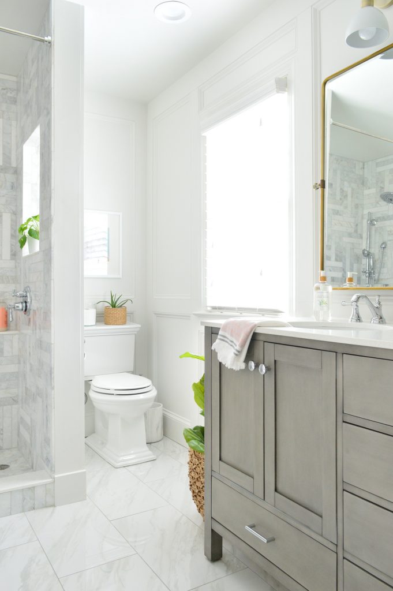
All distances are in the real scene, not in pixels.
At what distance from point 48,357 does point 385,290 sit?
1.62 metres

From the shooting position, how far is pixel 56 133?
229 centimetres

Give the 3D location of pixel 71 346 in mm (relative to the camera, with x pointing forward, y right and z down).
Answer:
(2330, -623, 253)

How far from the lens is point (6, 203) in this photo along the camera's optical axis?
3186 millimetres

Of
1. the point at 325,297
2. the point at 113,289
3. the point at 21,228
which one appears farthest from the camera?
the point at 113,289

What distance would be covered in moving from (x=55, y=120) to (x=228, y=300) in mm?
1332

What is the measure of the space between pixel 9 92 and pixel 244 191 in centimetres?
186

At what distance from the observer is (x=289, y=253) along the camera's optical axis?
2.26 metres

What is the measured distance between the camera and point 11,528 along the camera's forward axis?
2.04 metres

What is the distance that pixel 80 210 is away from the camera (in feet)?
7.76

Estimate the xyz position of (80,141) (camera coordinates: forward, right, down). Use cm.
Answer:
(235, -59, -78)

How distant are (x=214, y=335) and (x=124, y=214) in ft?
6.91

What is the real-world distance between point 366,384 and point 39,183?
2122 mm

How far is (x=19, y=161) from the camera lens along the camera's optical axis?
3.11 meters

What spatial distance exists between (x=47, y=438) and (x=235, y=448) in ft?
3.82

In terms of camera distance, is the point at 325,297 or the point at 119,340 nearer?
the point at 325,297

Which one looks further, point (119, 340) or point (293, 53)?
point (119, 340)

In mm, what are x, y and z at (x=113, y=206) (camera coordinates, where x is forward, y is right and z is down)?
(3549, -629, -675)

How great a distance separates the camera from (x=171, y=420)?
10.8ft

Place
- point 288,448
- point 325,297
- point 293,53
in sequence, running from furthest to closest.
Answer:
point 293,53, point 325,297, point 288,448

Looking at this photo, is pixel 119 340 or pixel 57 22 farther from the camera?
pixel 119 340

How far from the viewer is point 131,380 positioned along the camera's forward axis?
2.91m

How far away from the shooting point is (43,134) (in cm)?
249
